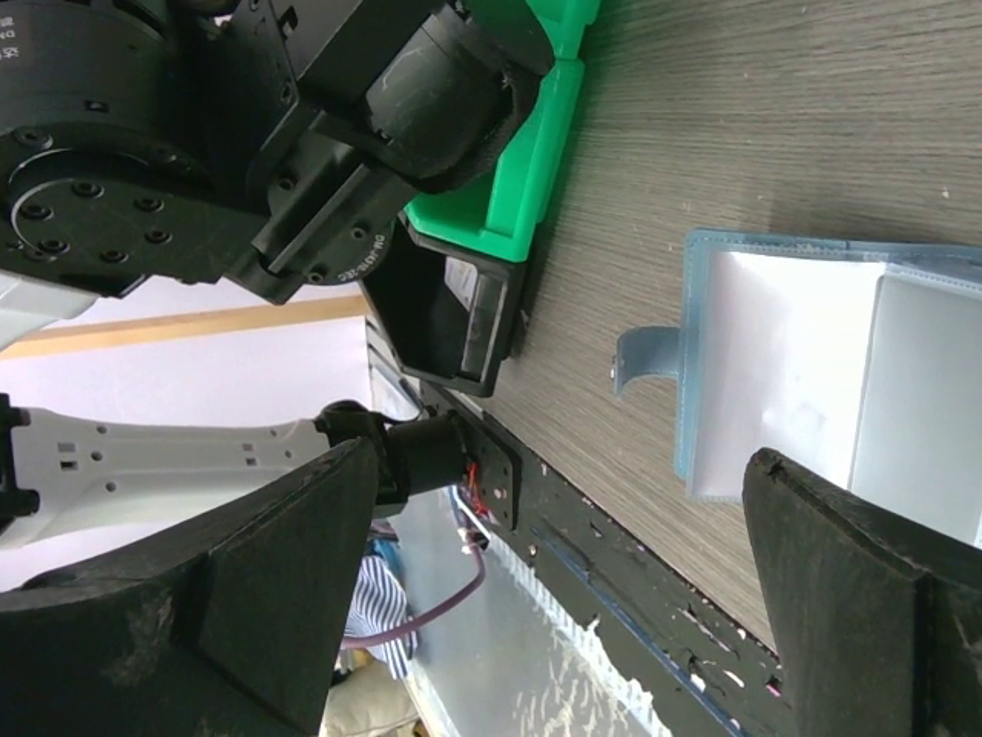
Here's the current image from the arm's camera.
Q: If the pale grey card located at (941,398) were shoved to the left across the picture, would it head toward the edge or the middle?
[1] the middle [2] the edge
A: 1
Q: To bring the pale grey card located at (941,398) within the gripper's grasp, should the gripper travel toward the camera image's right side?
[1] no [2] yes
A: 2
